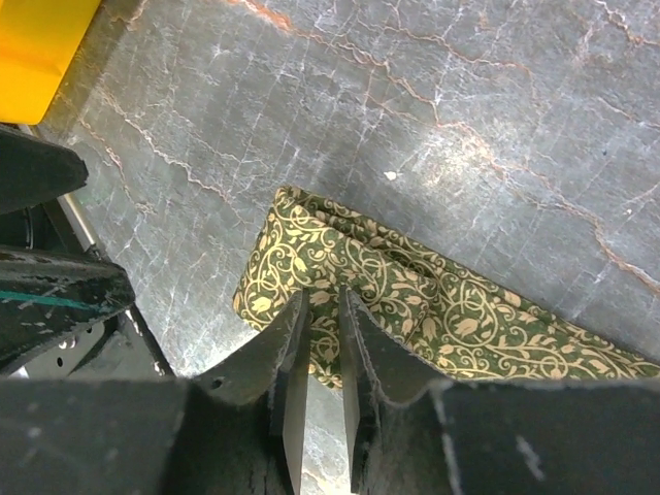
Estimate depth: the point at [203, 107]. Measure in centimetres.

21.9

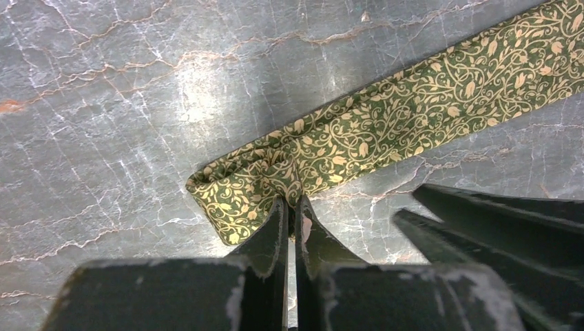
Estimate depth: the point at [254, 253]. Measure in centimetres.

8.0

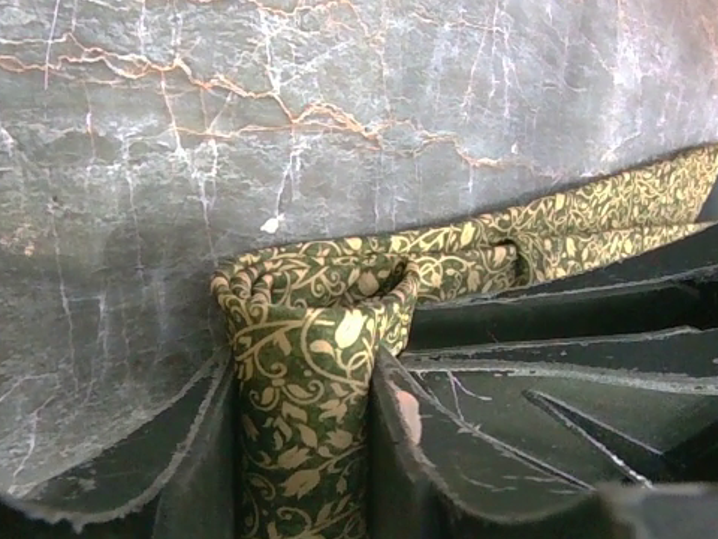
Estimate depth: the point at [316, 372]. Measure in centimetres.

11.1

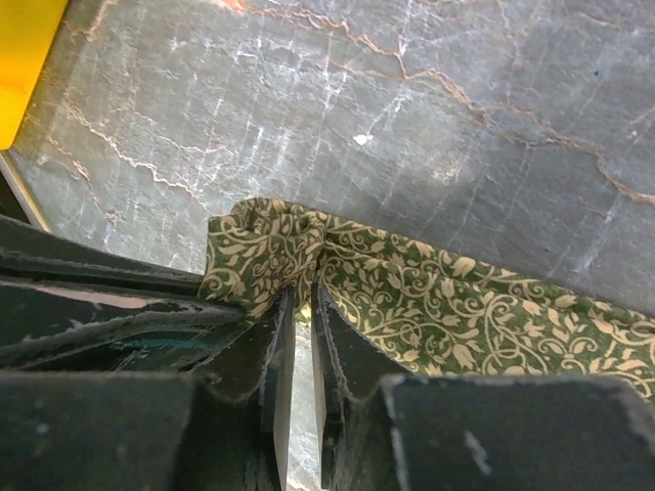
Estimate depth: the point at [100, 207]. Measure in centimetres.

23.2

